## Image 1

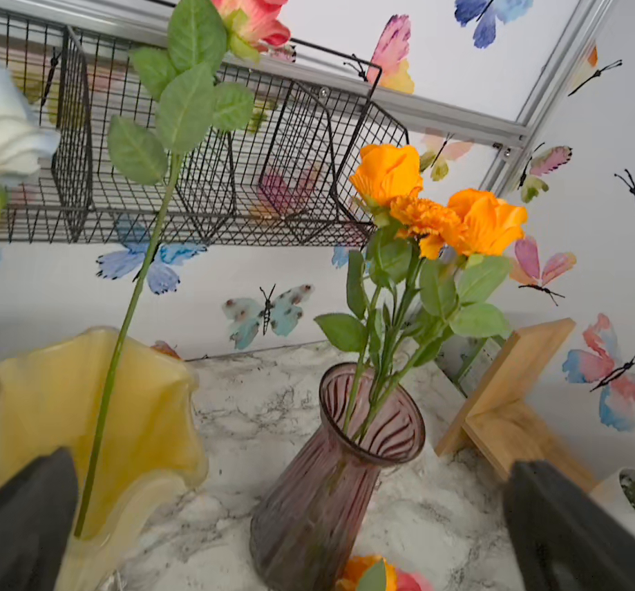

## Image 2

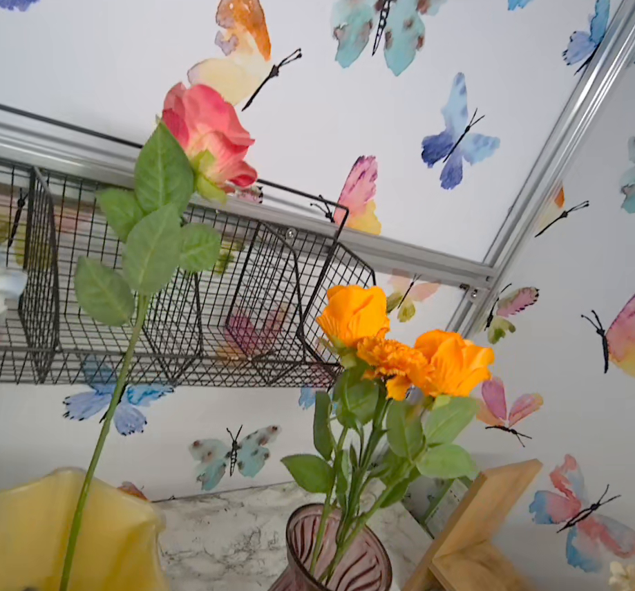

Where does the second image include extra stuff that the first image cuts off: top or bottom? top
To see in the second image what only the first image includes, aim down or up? down
